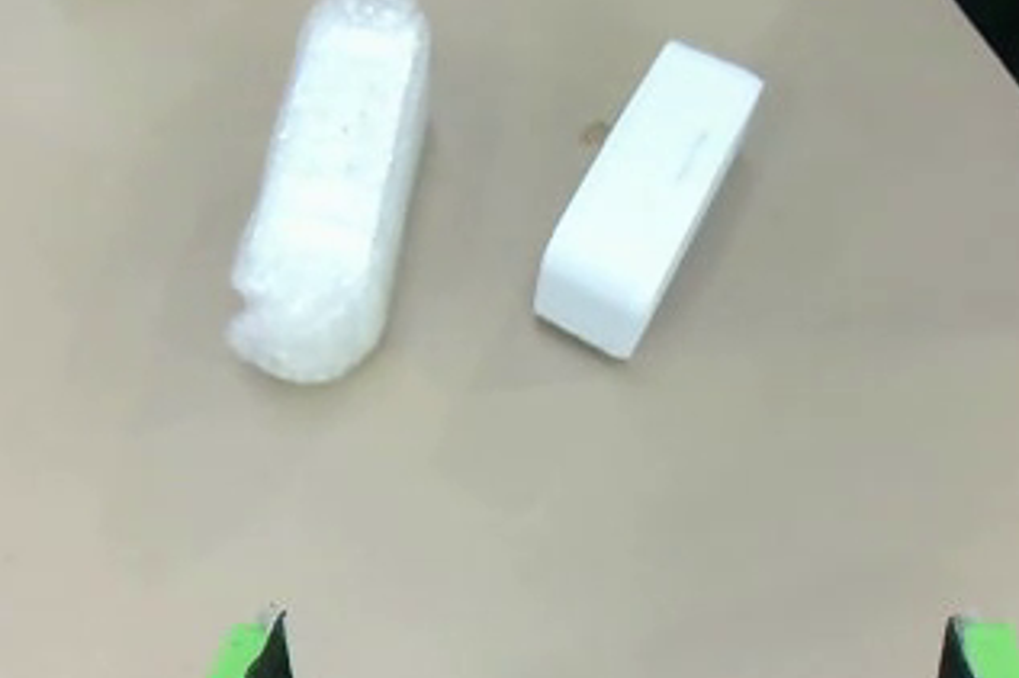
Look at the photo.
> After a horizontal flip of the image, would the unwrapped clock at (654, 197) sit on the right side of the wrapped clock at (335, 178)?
no
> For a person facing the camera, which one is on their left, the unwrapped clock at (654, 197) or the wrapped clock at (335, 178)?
the unwrapped clock
